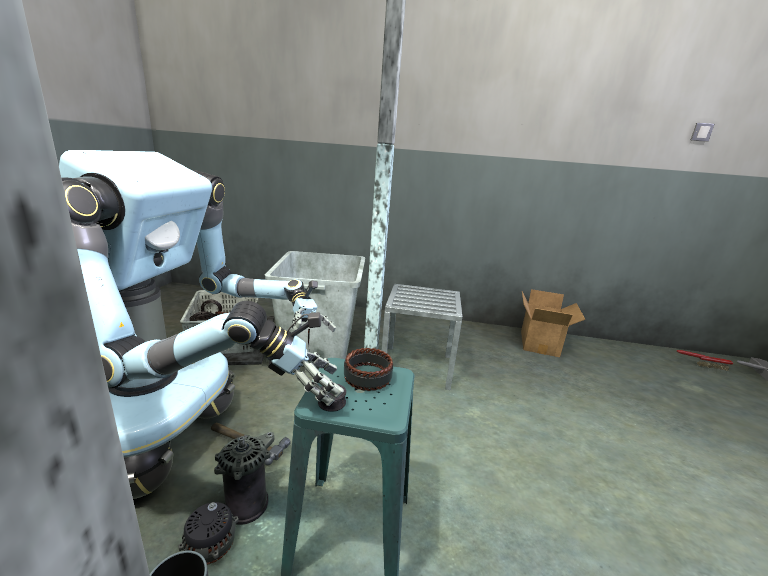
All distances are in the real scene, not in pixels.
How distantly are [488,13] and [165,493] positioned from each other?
8.171 feet

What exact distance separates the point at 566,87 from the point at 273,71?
1.639 meters

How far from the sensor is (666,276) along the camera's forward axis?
2168 mm

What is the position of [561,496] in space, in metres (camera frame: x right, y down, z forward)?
(0.586, 0.688, 1.201)

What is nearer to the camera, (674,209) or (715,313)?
(674,209)

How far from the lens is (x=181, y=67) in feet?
7.215

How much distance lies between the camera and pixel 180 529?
1.006 m

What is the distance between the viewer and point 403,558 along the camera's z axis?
0.978 meters

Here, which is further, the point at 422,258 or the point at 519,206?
the point at 422,258

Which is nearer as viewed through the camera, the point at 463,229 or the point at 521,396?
the point at 521,396

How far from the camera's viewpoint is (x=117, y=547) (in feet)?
0.436

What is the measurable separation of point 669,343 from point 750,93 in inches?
55.38

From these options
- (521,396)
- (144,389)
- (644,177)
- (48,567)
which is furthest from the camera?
(644,177)

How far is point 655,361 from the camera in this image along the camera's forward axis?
212.0 cm

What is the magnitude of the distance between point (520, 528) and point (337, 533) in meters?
0.541

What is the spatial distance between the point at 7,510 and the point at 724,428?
7.396ft

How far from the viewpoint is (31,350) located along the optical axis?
95 mm

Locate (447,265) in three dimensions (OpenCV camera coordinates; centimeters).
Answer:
(41.0, -14.5, 235.1)

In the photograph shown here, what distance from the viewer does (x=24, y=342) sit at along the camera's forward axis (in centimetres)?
9.3

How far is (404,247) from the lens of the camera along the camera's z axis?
7.728 ft

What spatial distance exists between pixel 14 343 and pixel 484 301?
2.423 m

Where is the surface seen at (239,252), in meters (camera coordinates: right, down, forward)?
(-1.013, -0.249, 2.550)

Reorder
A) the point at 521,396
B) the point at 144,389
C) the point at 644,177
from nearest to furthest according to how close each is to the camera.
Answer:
the point at 144,389, the point at 521,396, the point at 644,177
